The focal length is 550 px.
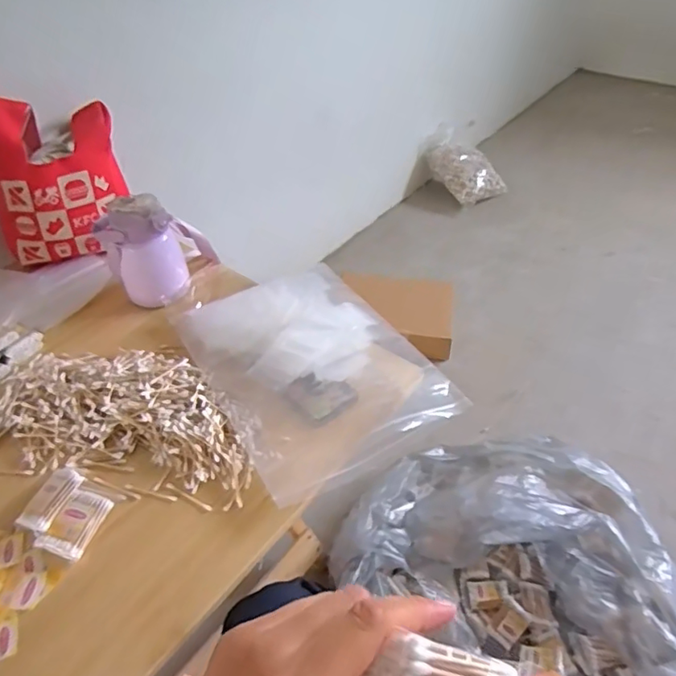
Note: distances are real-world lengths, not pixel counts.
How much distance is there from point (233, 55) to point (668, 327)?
1.475 metres

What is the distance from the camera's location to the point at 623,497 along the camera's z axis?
1.080m

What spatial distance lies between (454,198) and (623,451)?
111.2 cm

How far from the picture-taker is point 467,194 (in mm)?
2059

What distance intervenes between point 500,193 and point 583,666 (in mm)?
1634

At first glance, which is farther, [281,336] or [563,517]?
[563,517]

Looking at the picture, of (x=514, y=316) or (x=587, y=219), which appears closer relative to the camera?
(x=514, y=316)

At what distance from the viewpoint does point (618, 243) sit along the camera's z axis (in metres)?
1.941

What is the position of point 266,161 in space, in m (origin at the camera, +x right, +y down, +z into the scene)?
(-0.224, -0.556, 1.731)

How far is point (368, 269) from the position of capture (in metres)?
1.660

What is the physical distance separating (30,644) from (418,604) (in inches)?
20.02

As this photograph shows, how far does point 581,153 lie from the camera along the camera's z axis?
7.363ft

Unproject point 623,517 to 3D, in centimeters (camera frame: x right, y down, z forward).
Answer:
(55.2, 34.6, 106.4)

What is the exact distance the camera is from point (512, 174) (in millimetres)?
2173

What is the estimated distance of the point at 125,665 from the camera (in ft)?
1.777

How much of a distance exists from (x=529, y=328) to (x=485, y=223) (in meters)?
0.540

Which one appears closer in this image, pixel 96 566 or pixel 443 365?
pixel 96 566

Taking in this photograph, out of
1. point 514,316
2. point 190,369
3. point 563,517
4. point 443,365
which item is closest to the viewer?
point 190,369

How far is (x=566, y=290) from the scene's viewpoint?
180.2 cm

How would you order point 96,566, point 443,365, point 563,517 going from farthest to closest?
point 443,365
point 563,517
point 96,566

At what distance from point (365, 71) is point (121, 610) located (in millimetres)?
1688

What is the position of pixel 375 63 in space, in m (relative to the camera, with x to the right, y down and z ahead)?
(0.121, -0.885, 1.777)

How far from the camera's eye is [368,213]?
2.033m
